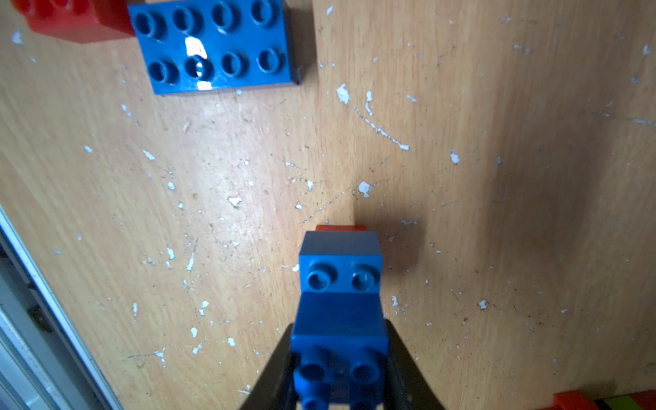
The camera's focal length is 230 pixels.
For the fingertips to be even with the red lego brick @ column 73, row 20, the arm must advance 2.1 inches.
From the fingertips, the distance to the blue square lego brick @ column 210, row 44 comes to 4.9 inches.
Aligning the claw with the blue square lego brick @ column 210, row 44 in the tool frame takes 2.1 inches left and 3.9 inches up.
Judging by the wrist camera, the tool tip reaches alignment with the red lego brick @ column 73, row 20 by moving up.
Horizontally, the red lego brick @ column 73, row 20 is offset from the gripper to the left.
